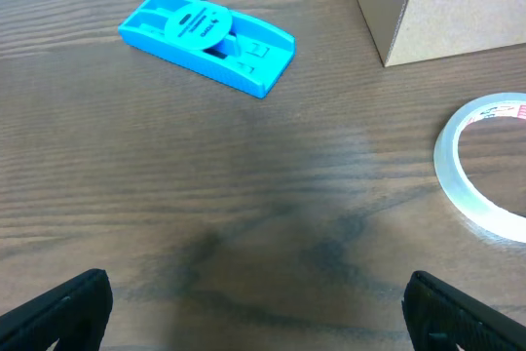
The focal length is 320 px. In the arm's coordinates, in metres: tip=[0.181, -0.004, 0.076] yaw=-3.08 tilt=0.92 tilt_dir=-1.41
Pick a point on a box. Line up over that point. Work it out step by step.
Box: pixel (424, 29)
Where the gripper would land: (272, 308)
Offset right in the picture ~ 0.109 m
Offset up in the picture ~ 0.172 m
Picture right, in the arm's axes = (cos(yaw), sin(yaw)) = (cos(-3.08), sin(-3.08)) = (-0.998, -0.062)
Picture up, in the arm's axes = (-sin(yaw), cos(yaw)) = (0.062, -0.998)
Move = offset right * picture right + offset up * picture up = 0.109 * (-0.998, -0.062) + 0.172 * (0.062, -0.998) = (-0.098, -0.178) m
New position = tip + move = (0.181, -0.004) + (-0.098, -0.178) = (0.083, -0.182) m
Length of the move = sqrt((-0.098)**2 + (-0.178)**2) = 0.203 m
Lined up already (within 0.02 m)? 0.203 >= 0.02, so no
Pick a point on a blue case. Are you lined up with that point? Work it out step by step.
Blue case: pixel (201, 35)
Where the gripper would land: (272, 308)
Offset right in the picture ~ -0.048 m
Offset up in the picture ~ 0.186 m
Picture right, in the arm's axes = (cos(yaw), sin(yaw)) = (cos(-3.08), sin(-3.08)) = (-0.998, -0.062)
Picture up, in the arm's axes = (-sin(yaw), cos(yaw)) = (0.062, -0.998)
Move = offset right * picture right + offset up * picture up = -0.048 * (-0.998, -0.062) + 0.186 * (0.062, -0.998) = (0.059, -0.183) m
New position = tip + move = (0.181, -0.004) + (0.059, -0.183) = (0.240, -0.187) m
Length of the move = sqrt(0.059**2 + (-0.183)**2) = 0.192 m
Lined up (within 0.02 m)? 0.192 >= 0.02, so no
